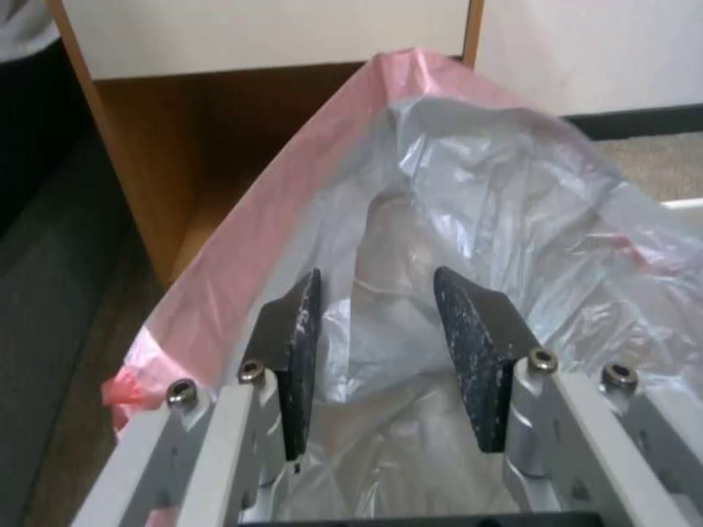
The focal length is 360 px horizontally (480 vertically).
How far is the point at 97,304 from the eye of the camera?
540 millimetres

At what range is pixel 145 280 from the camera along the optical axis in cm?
57.3

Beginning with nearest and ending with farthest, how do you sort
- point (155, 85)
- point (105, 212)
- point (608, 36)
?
point (155, 85) < point (105, 212) < point (608, 36)

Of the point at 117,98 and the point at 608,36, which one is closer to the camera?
the point at 117,98

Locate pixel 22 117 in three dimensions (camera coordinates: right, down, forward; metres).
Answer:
(-0.347, -0.120, 0.376)

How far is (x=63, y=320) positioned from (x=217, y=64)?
0.339 meters

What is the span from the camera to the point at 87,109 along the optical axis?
48.8 cm

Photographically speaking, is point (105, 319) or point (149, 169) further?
point (105, 319)

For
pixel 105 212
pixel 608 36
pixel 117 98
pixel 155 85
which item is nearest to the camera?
pixel 117 98

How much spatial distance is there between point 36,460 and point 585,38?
39.78 inches

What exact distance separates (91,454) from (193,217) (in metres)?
0.278

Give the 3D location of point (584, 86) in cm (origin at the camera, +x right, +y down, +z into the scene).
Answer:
(49.4, -28.8, 74.5)

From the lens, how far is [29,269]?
16.42 inches

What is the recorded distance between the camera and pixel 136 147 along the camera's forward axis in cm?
42.1

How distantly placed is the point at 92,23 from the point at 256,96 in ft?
1.125

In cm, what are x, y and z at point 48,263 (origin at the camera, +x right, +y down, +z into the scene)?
(-38.0, -0.4, 44.7)

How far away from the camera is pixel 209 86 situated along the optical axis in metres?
0.633

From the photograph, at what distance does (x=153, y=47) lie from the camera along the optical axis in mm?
343

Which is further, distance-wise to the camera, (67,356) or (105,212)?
(105,212)

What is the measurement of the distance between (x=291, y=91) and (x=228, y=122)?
0.132 meters

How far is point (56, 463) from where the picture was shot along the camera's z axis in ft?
1.389

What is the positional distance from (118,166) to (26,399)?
0.227 metres

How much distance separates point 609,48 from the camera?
0.705 meters
